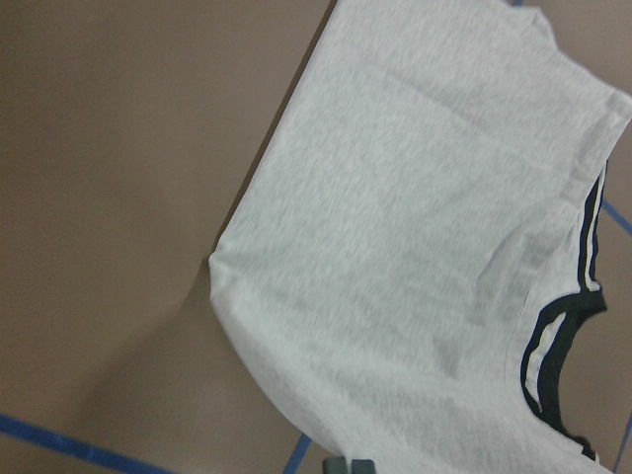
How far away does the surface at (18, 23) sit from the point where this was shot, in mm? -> About 268 mm from the camera.
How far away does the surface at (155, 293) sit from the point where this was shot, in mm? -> About 308 mm from the camera.
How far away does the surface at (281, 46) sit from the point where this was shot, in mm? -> About 338 mm from the camera.
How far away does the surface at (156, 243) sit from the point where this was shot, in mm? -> About 307 mm from the camera.
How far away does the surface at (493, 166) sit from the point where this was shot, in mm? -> About 421 mm from the camera.
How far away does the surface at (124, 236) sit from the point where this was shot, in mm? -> About 298 mm from the camera.
